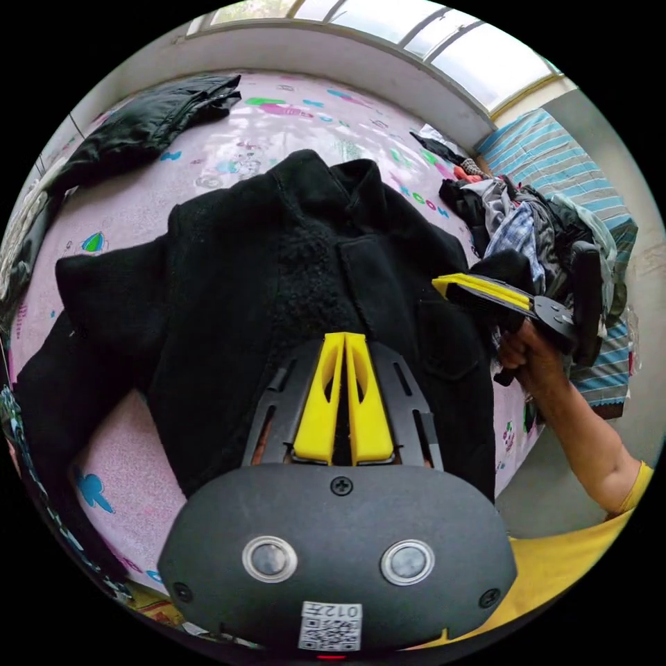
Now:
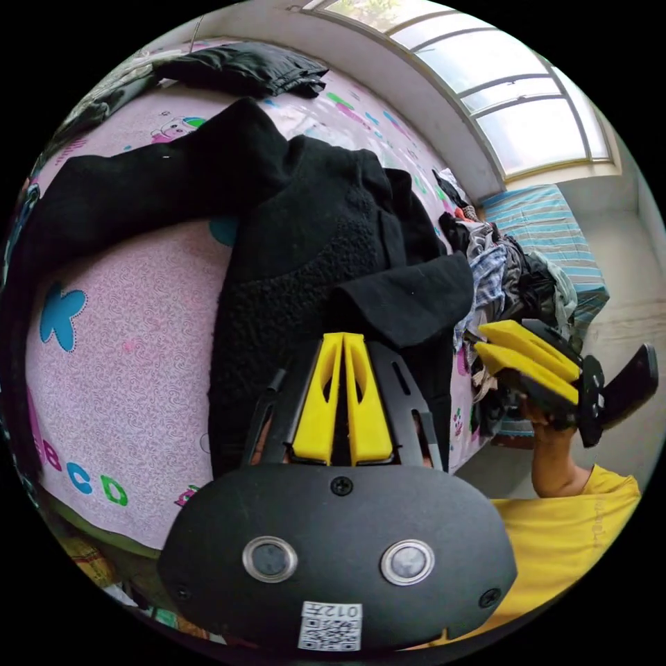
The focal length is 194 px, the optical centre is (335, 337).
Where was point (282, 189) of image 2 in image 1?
[159, 351]
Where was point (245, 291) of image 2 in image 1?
[193, 484]
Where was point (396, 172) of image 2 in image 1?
[357, 164]
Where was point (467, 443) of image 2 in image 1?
[523, 446]
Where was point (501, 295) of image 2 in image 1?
[541, 272]
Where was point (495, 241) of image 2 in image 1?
[514, 199]
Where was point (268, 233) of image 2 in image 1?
[177, 418]
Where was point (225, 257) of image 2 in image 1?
hidden
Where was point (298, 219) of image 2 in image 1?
[206, 365]
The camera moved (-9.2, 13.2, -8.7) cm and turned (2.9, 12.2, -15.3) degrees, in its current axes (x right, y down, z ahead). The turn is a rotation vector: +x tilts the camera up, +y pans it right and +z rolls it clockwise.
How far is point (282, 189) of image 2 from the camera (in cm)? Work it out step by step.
In image 1: (159, 351)
Lens distortion: too large to triangulate
Depth by eye ≈ 16.5 cm
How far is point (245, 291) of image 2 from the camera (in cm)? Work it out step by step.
In image 1: (193, 484)
Lens distortion: too large to triangulate
Depth by eye ≈ 15.9 cm
